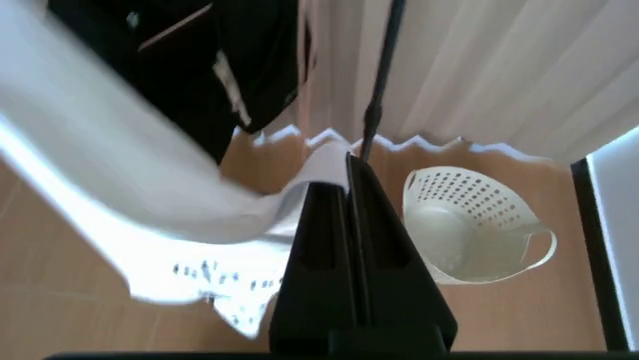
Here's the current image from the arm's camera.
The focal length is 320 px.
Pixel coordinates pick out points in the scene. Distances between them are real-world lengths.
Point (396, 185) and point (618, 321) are 0.92 m apart.
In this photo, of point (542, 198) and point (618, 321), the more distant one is point (542, 198).
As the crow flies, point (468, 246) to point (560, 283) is 0.38 m.
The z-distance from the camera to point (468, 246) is 1.30 m.
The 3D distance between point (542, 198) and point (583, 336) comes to 0.55 m.
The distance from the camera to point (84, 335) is 1.22 m.
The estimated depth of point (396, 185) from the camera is 1.46 m.
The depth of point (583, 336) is 1.19 m.
